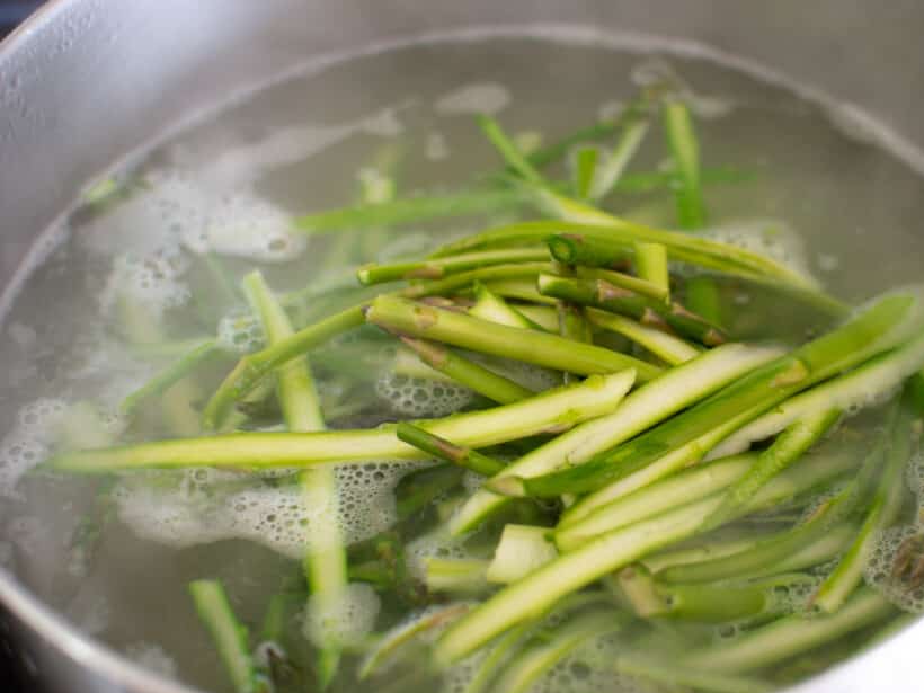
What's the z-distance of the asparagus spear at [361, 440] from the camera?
about 39.1 centimeters
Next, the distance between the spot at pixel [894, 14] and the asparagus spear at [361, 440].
about 19.1 centimeters
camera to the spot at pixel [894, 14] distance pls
about 46.8 centimeters
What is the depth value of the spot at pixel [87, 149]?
about 47.3 centimeters
